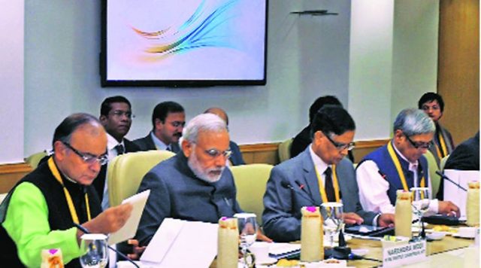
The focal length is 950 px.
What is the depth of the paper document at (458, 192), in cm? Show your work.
Edge pixels: (461, 170), (461, 219)
True size parallel to the image plane ≈ 24.6 cm
Size in pixels = 219 − 170 = 49 px
Distance = focal length × true size / size in pixels = 950 × 24.6 / 49 = 476.9 cm
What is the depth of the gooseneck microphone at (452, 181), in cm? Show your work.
Edge pixels: (437, 170), (465, 191)
True size parallel to the image plane ≈ 17.2 cm
Size in pixels = √((465 − 437)² + (191 − 170)²) = 35 px
Distance = focal length × true size / size in pixels = 950 × 17.2 / 35 = 466.9 cm
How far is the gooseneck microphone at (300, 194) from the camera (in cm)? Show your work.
Edge pixels: (285, 180), (314, 205)
True size parallel to the image plane ≈ 18.1 cm
Size in pixels = √((314 − 285)² + (205 − 180)²) = 38 px
Distance = focal length × true size / size in pixels = 950 × 18.1 / 38 = 452.5 cm
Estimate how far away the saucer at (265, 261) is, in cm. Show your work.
Edge pixels: (255, 261), (277, 260)
True size parallel to the image plane ≈ 8.1 cm
Size in pixels = √((277 − 255)² + (261 − 260)²) = 22 px
Distance = focal length × true size / size in pixels = 950 × 8.1 / 22 = 349.8 cm
